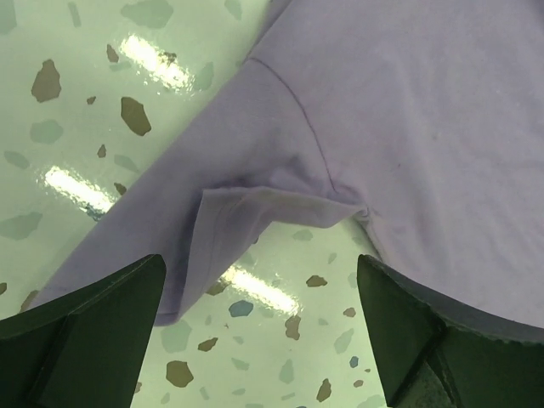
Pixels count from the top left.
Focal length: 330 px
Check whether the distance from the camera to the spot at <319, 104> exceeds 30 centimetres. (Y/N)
N

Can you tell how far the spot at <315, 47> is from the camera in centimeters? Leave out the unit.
19.4

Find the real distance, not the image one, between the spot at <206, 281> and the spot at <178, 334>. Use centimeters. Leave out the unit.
3.9

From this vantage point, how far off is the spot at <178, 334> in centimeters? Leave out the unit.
20.7

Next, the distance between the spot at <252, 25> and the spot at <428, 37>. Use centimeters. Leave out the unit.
11.7

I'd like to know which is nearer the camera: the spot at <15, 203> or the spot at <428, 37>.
spot at <15, 203>

